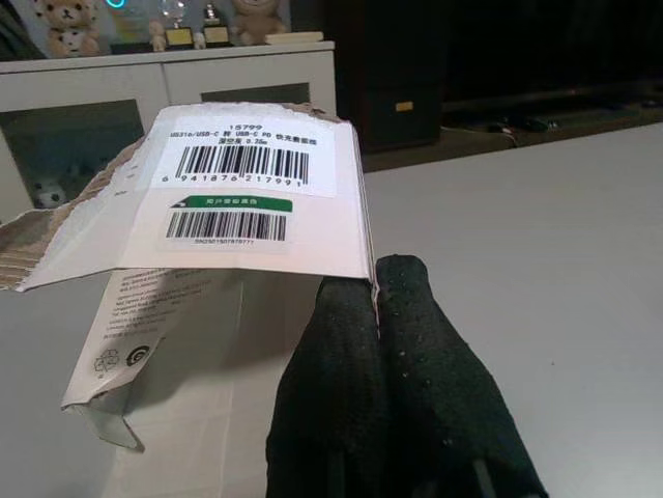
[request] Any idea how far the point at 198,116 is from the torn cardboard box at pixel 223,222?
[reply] 0.043 metres.
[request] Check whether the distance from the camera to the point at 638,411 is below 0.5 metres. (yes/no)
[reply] Yes.
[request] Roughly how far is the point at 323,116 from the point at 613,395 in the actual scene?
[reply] 0.235 metres.
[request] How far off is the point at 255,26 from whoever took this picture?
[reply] 1.063 metres.
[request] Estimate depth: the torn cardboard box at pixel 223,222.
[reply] 0.096 metres.
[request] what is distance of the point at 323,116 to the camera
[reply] 0.129 metres.
